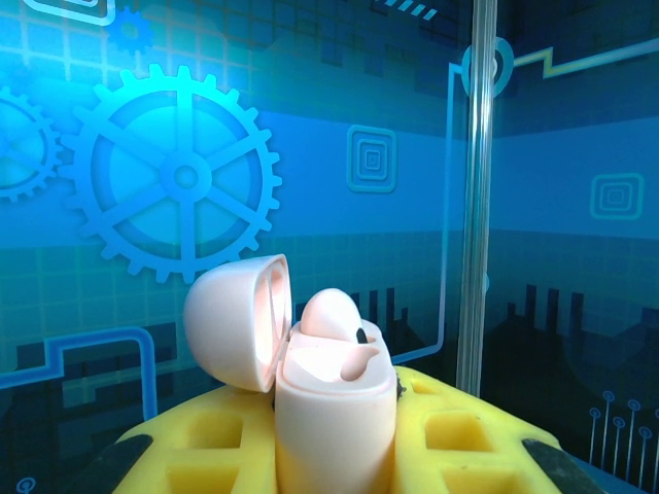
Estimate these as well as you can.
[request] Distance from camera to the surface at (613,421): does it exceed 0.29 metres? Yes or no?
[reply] Yes
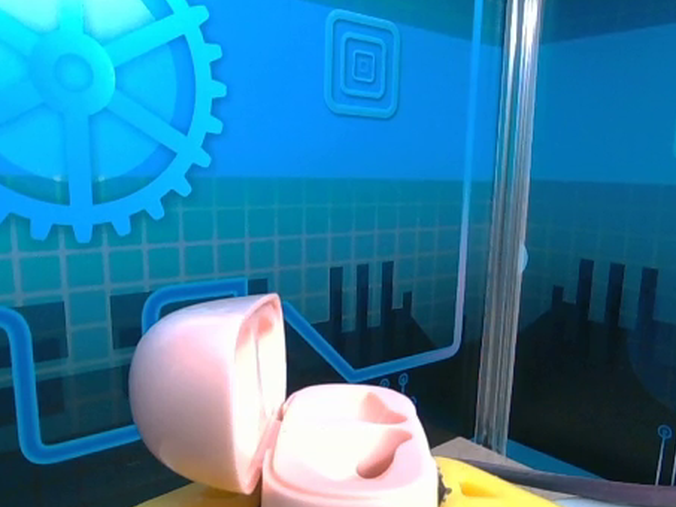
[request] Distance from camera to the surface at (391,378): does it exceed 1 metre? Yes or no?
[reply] No
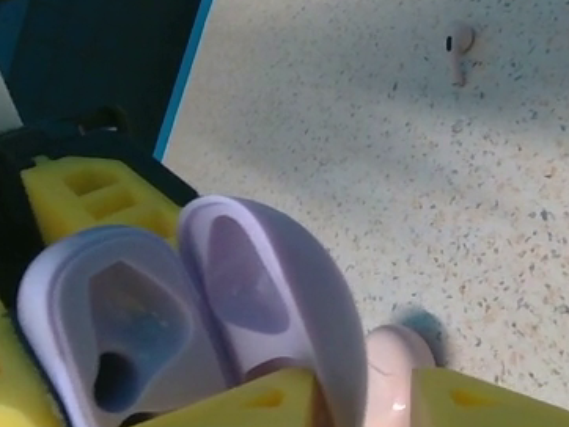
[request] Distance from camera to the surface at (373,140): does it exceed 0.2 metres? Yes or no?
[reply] Yes
